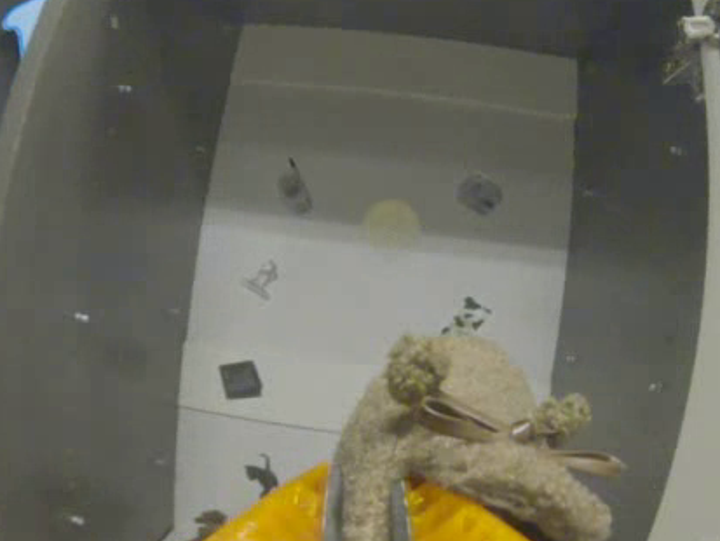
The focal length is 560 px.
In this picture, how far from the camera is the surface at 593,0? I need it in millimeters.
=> 382mm
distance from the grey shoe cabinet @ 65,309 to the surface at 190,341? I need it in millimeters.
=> 201mm
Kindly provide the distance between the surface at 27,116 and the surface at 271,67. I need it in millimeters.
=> 318mm
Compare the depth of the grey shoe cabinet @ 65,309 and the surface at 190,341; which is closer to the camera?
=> the grey shoe cabinet @ 65,309
